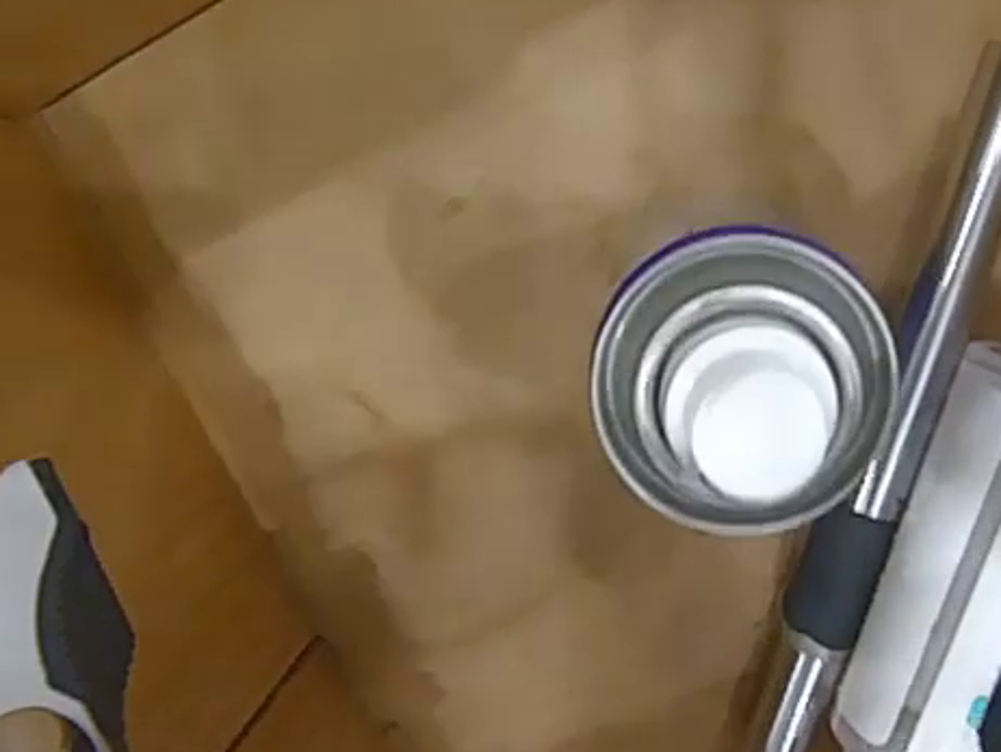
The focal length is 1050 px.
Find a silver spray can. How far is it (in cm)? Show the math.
Pixel: (739, 358)
Edges: (592, 381), (893, 381)
Size in pixels = 893 - 592 = 301 px
True size ≈ 4.4 cm
Distance = focal length * true size / size in pixels = 1050 * 4.4 / 301 = 15.3 cm
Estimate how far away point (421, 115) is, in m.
0.24
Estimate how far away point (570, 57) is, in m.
0.23
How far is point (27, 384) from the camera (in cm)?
20.8
